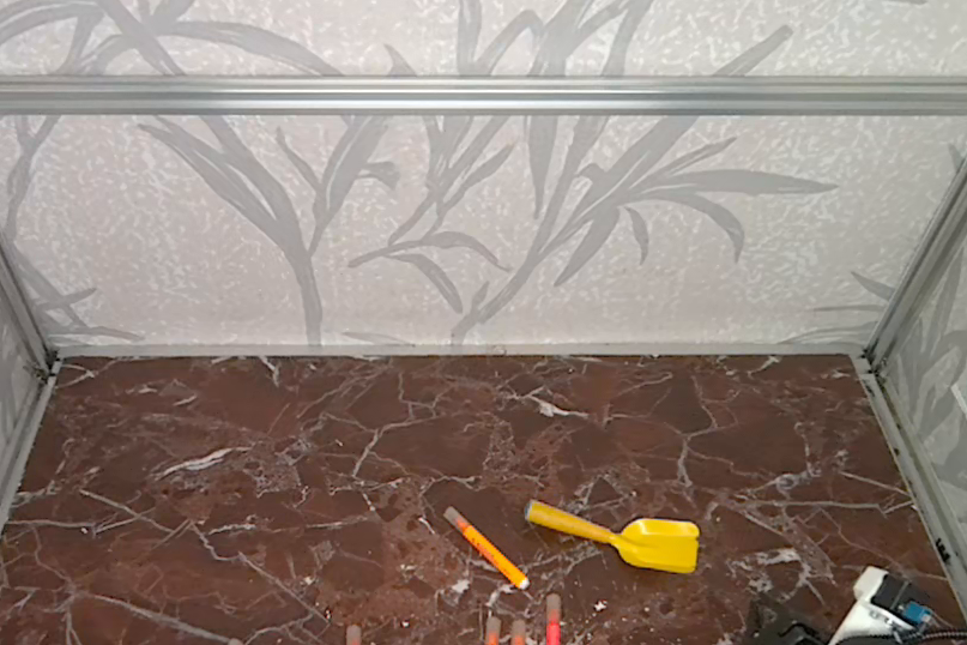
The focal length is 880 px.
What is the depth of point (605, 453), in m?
1.133
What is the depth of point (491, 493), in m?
1.093
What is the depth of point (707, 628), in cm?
97.3
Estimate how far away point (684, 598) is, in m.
0.997
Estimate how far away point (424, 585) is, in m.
1.005
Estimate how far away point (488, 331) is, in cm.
126.4
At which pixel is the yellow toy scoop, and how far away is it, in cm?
(654, 543), 103.5 cm
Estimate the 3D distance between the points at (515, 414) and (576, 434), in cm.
8.5
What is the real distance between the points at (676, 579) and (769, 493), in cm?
19.0
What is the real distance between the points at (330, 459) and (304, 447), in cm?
3.8
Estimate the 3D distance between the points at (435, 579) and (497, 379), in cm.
32.4
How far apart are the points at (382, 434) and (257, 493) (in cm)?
17.9
